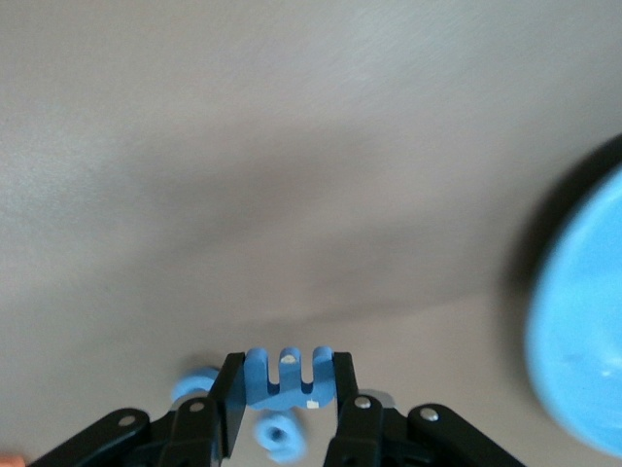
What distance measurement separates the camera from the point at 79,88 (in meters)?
0.169

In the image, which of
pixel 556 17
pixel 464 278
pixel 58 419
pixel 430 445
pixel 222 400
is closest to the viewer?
pixel 430 445

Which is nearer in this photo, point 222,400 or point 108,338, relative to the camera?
point 222,400

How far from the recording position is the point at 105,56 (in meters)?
0.165

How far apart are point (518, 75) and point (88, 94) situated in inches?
7.73

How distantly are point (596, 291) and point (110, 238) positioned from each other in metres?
0.258

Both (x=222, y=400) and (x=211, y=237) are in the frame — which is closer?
(x=222, y=400)

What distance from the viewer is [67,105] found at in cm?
17.1

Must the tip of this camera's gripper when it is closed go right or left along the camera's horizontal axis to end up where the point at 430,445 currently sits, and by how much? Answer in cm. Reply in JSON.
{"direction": "right", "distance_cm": 4.2}

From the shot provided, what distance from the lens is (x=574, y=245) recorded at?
16.8 cm

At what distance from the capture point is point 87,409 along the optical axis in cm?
22.3

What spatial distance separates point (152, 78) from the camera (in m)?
0.168

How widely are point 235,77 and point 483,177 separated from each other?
0.418 feet

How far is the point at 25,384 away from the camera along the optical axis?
21.7 centimetres

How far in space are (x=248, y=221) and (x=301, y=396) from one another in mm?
86

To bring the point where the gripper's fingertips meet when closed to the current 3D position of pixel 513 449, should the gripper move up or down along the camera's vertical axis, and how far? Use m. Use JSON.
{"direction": "down", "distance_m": 0.077}

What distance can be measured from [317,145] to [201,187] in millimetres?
60

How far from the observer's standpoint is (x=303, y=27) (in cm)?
16.3

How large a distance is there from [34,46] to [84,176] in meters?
0.058

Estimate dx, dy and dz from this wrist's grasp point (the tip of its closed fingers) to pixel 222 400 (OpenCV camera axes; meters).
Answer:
(-0.019, -0.006, -0.043)

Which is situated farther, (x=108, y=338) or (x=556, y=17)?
(x=108, y=338)

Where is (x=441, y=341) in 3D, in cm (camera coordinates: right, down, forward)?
(7.3, 6.0, 21.3)

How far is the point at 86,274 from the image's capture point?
0.646 ft

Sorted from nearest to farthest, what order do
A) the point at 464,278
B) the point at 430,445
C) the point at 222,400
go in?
the point at 430,445
the point at 222,400
the point at 464,278

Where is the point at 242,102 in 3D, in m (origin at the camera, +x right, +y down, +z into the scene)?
(-0.032, -0.061, 0.172)

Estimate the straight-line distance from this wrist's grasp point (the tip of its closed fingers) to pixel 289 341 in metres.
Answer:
0.048

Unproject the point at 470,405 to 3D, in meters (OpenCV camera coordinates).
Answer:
(0.096, 0.103, 0.227)
